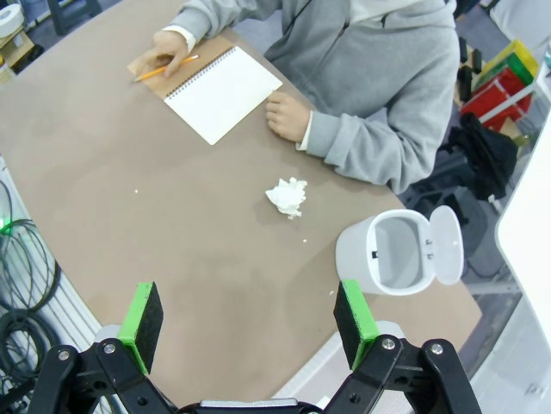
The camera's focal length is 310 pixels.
Q: How far is the open spiral notebook located at 222,93 from where the picture was taken? (in cm)
A: about 60.6 centimetres
Q: How far is the crumpled paper wad located at 287,197 from where the picture was taken? (in cm)
A: about 54.0 centimetres
Q: How far is the pencil located at 150,75 from where the picture was taken? (in cm)
A: about 58.6 centimetres
Q: How far is point 479,159 from where the picture was taken? (in cm)
A: about 125.7 centimetres
Q: How far is point 134,345 from where the picture was taken? (in cm)
A: about 9.5 centimetres
Q: How far is point 479,47 from where the picture was taken? (in cm)
A: about 212.5 centimetres
Q: farther from camera: point 250,140 or point 466,47?
A: point 466,47
Q: Checking: how far is the white bin located at 387,254 from my camera right now? (in cm)
A: about 57.7 centimetres
